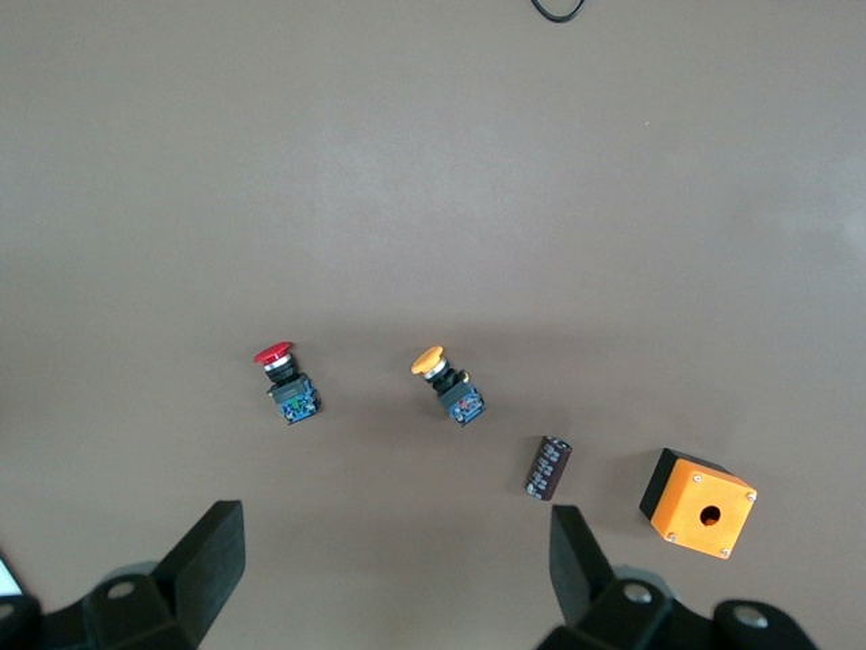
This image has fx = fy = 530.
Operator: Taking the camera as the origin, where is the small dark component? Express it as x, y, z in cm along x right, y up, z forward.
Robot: (11.5, -14.6, 54.4)
